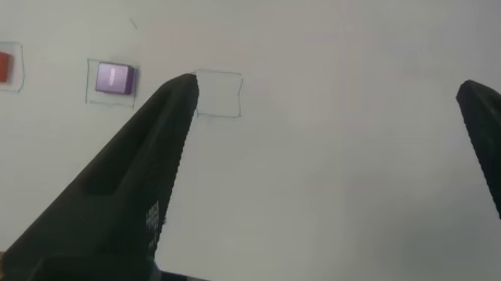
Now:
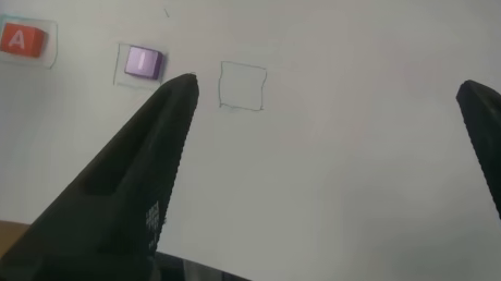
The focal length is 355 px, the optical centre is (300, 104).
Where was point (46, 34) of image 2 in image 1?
[11, 57]
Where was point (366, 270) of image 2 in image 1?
[359, 269]
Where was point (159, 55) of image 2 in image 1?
[130, 69]
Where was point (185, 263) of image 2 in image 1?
[176, 277]
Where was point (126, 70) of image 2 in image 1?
[97, 87]
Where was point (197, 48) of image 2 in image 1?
[169, 59]
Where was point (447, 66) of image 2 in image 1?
[426, 57]
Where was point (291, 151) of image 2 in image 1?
[274, 156]
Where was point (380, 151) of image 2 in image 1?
[365, 149]
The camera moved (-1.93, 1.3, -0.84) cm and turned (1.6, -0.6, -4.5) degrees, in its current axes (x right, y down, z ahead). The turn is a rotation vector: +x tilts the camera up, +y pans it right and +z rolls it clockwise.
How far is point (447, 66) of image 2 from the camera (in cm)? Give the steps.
In image 1: (426, 57)
Lens distortion: small
Without the rotation = (426, 57) rotated by (-1.6, 0.6, 4.5) degrees = (433, 77)
Shift in x = 433 - 447 = -14 px
Pixels from centre = 433 - 300 = 133 px
Depth = (focal length * move right - pixels from centre * move ahead) / shift = (355 * (-1.93) - 133 * (-0.84)) / (-14) = (-685.15 - (-111.72)) / (-14) = -573.43 / (-14) = 41.0 cm
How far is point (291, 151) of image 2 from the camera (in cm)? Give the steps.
In image 1: (274, 156)
Lens distortion: small
Without the rotation = (274, 156) rotated by (-1.6, 0.6, 4.5) degrees = (273, 164)
Shift in x = 273 - 291 = -18 px
Pixels from centre = 273 - 300 = -27 px
Depth = (focal length * move right - pixels from centre * move ahead) / shift = (355 * (-1.93) - (-27) * (-0.84)) / (-18) = (-685.15 - 22.68) / (-18) = -707.83 / (-18) = 39.3 cm
